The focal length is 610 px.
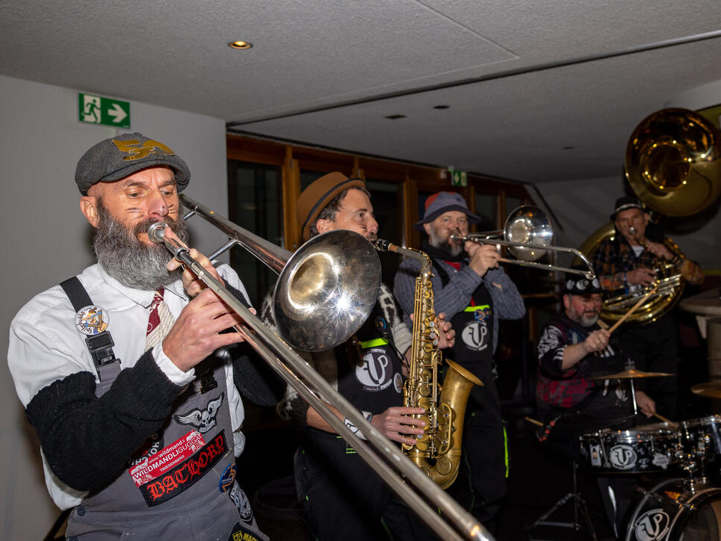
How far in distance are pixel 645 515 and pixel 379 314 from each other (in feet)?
5.76

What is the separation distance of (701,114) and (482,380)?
3.50 metres

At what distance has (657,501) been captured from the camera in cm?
301

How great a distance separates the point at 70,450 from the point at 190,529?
40 cm

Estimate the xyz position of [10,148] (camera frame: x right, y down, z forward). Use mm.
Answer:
(-2168, -756, 3786)

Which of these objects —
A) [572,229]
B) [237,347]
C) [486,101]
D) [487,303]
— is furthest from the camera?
[572,229]

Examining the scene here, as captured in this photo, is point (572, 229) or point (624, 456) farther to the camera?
point (572, 229)

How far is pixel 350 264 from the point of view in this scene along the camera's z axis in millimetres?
1692

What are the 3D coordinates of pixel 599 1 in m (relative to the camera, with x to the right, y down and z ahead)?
(1.12, -1.26, 2.83)

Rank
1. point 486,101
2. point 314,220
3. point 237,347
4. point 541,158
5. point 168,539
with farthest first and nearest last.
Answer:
point 541,158, point 486,101, point 314,220, point 237,347, point 168,539

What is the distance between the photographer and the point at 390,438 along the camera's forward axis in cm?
216

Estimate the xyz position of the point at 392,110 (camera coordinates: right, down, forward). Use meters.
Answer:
(0.26, -1.28, 4.86)

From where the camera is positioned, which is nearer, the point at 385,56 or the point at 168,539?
the point at 168,539

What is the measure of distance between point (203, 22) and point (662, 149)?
12.5 ft

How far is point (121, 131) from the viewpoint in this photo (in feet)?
14.2

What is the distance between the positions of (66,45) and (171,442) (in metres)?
2.51

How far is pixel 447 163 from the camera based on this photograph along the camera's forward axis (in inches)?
310

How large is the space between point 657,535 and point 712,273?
7.94 meters

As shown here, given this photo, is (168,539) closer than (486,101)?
Yes

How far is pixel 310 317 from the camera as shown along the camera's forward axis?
158 cm

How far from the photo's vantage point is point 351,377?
2393 mm

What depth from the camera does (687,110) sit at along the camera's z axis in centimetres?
459

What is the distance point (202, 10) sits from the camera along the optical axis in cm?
278
